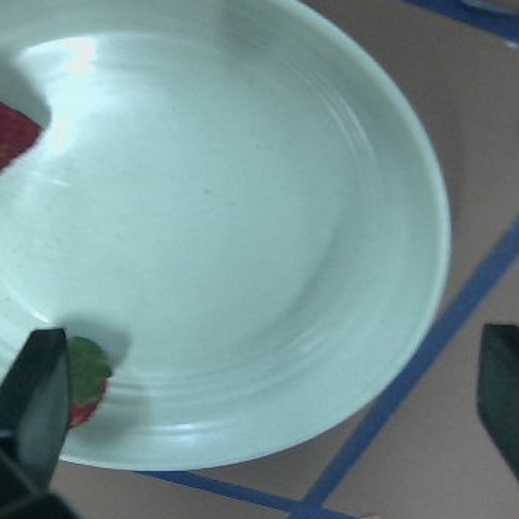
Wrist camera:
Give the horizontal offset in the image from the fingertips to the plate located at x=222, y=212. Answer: Taken left-right from the claw, the plate located at x=222, y=212 is located 1.3 cm to the left.
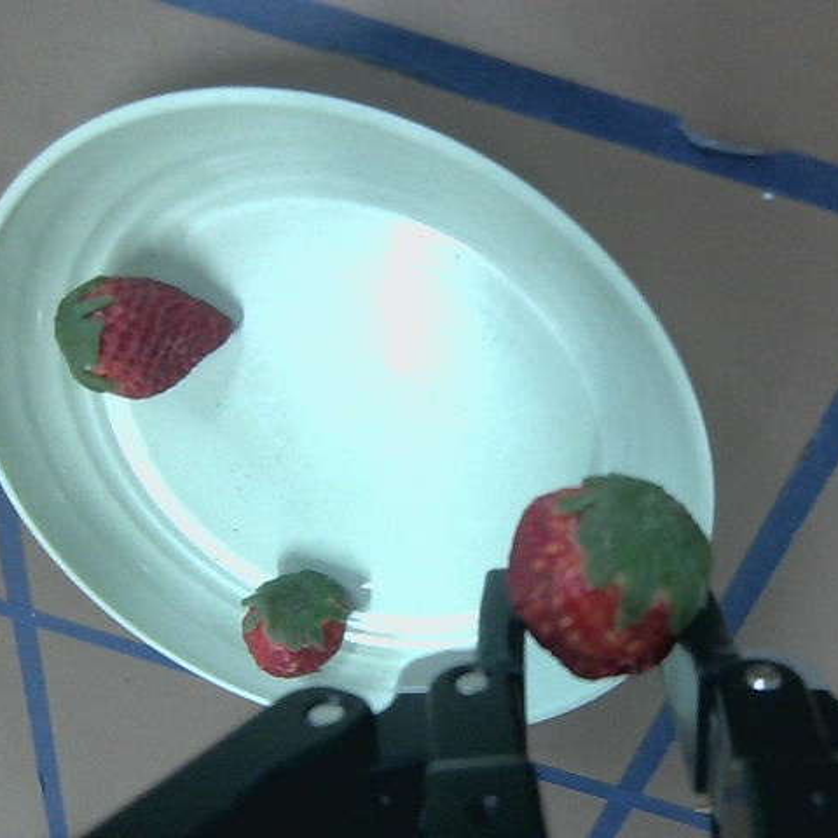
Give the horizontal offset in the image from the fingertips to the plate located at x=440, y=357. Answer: Taken left-right from the claw, the plate located at x=440, y=357 is located 3.8 cm to the left.
